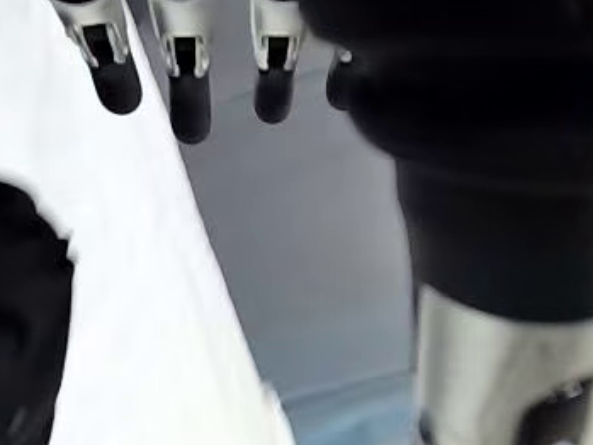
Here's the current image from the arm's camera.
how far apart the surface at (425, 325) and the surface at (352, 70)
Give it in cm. 3.7 centimetres.
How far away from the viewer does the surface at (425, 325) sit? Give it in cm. 7.6 centimetres.
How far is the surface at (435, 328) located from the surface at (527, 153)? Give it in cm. 2.9 centimetres.
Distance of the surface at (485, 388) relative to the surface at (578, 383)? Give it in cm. 1.1 centimetres.
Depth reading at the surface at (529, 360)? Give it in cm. 6.9 centimetres.
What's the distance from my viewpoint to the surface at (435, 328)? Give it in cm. 7.4 centimetres.
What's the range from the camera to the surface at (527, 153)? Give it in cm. 5.4 centimetres.
